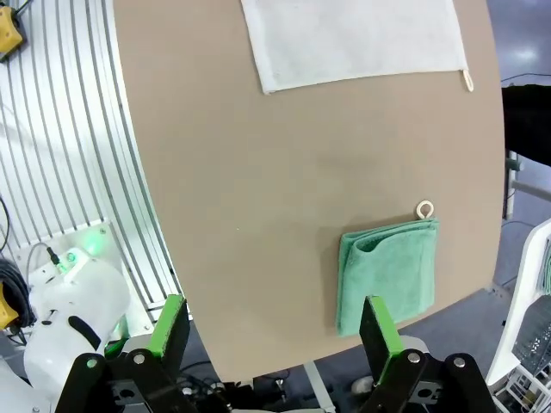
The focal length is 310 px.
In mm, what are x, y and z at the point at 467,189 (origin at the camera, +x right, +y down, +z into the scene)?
(329, -42, 470)

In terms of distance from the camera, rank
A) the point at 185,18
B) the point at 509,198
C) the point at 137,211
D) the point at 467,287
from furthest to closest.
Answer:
the point at 509,198 > the point at 467,287 > the point at 137,211 > the point at 185,18

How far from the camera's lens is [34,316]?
48.9cm

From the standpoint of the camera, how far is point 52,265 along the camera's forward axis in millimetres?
452

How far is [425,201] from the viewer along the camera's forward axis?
452mm

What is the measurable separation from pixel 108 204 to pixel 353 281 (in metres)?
0.417

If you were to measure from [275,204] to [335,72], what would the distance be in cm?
18.8

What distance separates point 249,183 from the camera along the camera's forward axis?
15.24 inches

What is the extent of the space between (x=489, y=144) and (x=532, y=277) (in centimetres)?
46.2

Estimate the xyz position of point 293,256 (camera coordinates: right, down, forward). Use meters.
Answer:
(0.022, 0.060, 0.432)

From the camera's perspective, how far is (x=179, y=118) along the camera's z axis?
34.4cm

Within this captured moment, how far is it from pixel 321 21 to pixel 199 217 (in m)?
0.296

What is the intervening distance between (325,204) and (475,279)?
1.309 ft

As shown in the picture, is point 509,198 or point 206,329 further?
point 509,198

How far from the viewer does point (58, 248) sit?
18.34 inches

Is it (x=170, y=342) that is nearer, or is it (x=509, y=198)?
(x=170, y=342)

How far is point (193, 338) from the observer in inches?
57.64

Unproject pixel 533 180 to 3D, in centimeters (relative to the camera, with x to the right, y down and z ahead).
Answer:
(183.3, -24.0, 168.6)

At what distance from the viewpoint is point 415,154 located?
1.396 ft

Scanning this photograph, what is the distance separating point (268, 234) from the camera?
0.414 metres

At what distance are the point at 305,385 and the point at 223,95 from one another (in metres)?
1.844

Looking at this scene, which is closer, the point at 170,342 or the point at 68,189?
the point at 170,342

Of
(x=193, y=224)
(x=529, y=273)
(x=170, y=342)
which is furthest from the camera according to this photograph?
(x=529, y=273)
